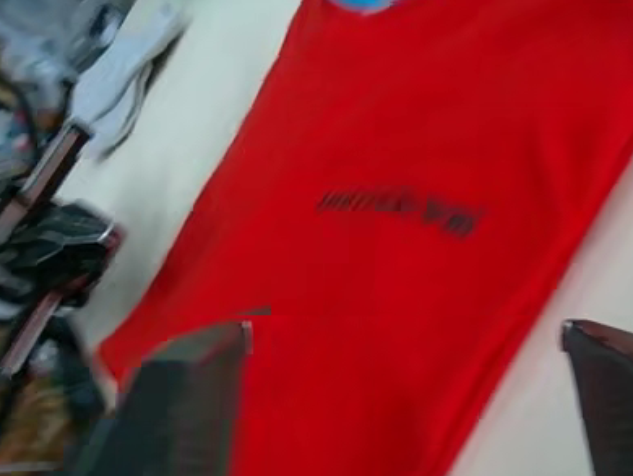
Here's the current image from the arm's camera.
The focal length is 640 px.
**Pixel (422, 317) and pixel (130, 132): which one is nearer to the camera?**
pixel (422, 317)

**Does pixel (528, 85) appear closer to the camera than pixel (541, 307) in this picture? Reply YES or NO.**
NO.

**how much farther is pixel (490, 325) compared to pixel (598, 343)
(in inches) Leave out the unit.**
2.1

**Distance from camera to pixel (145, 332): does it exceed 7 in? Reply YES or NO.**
YES.

